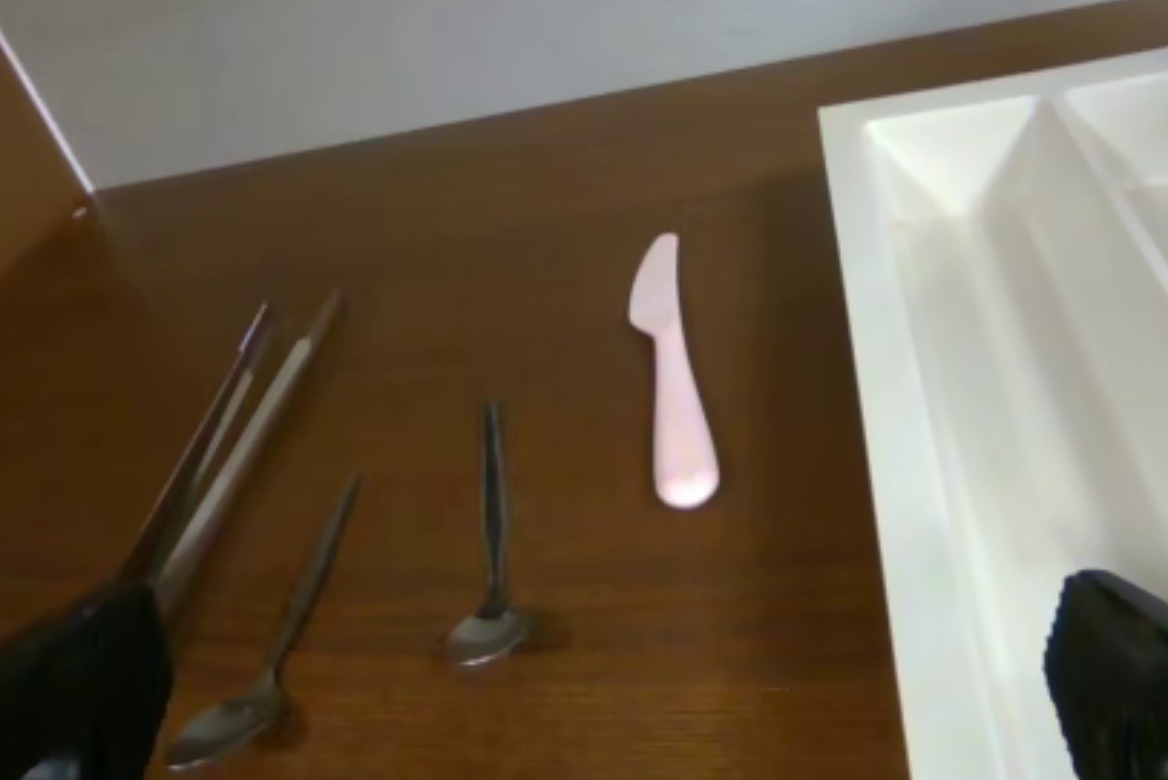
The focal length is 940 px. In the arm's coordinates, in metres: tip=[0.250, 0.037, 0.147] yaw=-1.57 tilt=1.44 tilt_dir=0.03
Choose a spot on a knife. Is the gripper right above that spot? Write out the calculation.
Knife: at (674, 364)
Going straight down, the gripper lands: below the image
Error right in the image ≈ -0.012 m
Error up in the image ≈ 0.227 m
Image right, in the arm's axes = (cos(yaw), sin(yaw)) = (cos(-1.57), sin(-1.57)) = (0.001, -1.000)
Image up, in the arm's axes = (-sin(yaw), cos(yaw)) = (1.000, 0.001)
Move = error right × image right + error up × image up = -0.012 × (0.001, -1.000) + 0.227 × (1.000, 0.001) = (0.227, 0.012) m
Goal = tip + move = (0.250, 0.037) + (0.227, 0.012) = (0.477, 0.049) m
Length of the move = √(0.227² + 0.012²) = 0.227 m
Lined up (within 0.02 m)? 0.227 ≥ 0.02, so no
